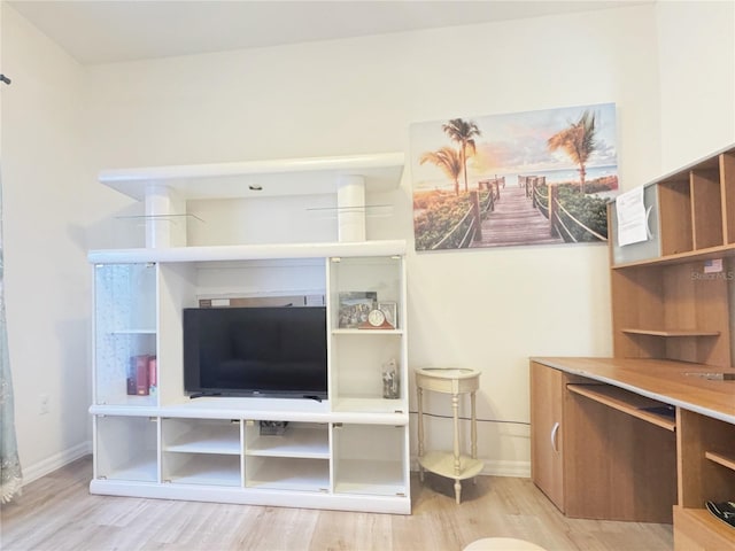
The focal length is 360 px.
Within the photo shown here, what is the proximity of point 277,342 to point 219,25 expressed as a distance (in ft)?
7.20

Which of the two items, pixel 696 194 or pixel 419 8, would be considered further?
pixel 419 8

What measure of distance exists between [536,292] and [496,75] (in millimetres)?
1517

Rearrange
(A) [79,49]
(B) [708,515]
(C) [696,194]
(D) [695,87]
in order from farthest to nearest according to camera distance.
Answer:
(A) [79,49]
(D) [695,87]
(C) [696,194]
(B) [708,515]

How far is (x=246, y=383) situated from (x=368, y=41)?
254 cm

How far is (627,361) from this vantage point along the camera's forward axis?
2.11 m

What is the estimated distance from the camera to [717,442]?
121cm

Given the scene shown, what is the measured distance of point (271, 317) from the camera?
2.35 meters

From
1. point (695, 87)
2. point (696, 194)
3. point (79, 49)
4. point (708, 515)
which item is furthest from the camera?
point (79, 49)

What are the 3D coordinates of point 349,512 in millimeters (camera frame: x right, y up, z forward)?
(-98, -1311, 2000)

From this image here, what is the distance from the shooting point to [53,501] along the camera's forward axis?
6.96ft

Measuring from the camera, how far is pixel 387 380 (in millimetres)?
2385

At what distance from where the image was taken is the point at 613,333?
2230mm

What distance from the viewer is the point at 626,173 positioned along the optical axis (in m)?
2.39

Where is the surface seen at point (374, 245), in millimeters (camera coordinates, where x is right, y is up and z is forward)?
(43, 173, 2061)

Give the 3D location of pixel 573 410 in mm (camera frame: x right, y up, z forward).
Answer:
(1080, -707, 1896)

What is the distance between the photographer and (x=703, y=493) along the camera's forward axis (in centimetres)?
120

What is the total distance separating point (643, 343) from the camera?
2.18 m

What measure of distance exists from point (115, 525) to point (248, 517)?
2.23 ft

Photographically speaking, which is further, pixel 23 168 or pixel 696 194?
pixel 23 168

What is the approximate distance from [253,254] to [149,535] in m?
1.52

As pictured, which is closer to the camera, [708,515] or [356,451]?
[708,515]

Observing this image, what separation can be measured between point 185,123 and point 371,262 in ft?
6.12
